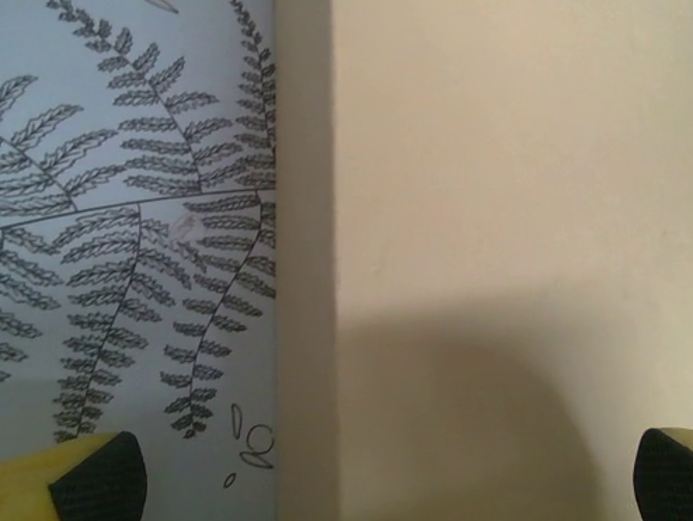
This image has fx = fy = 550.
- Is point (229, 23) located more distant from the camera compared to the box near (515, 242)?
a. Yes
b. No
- a
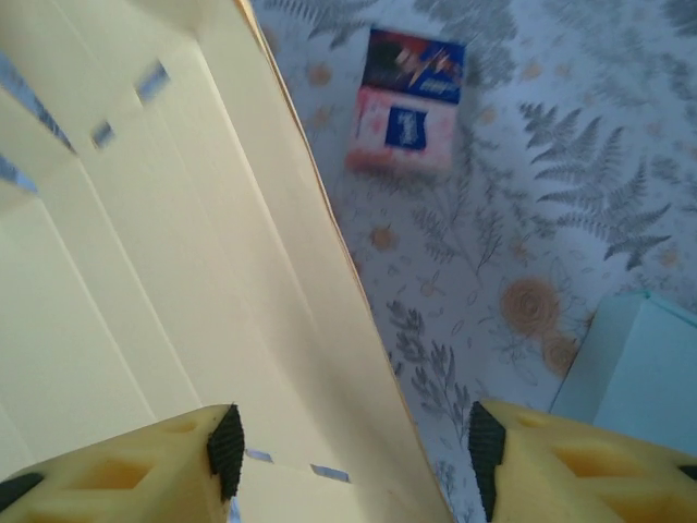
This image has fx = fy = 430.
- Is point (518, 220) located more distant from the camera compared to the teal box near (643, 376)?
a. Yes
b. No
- a
